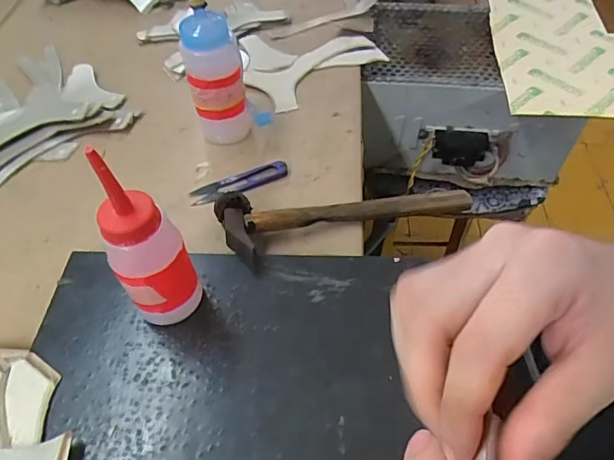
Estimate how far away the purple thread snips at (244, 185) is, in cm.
48.9
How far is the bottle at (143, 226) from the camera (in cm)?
31.7
